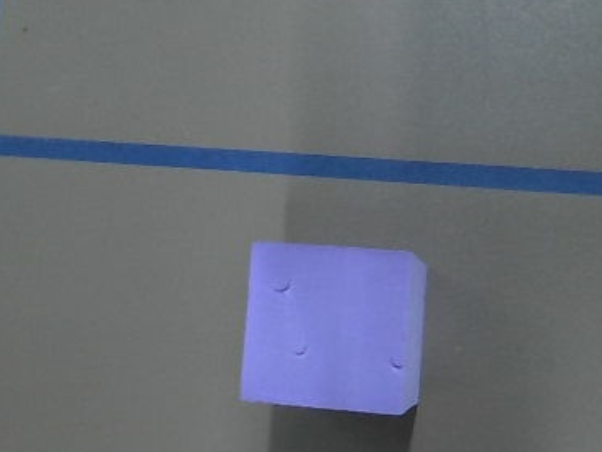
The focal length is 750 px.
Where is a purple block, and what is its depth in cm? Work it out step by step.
Location: (334, 312)
Endpoints: (328, 408), (339, 247)
Size in the image = sqrt((339 - 328)^2 + (408 - 247)^2) = 161 px
True size ≈ 5.8 cm
Depth = focal length * true size / size in the image = 750 * 5.8 / 161 = 27.0 cm
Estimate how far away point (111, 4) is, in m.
0.37
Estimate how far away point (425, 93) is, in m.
0.34
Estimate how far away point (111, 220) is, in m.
0.36
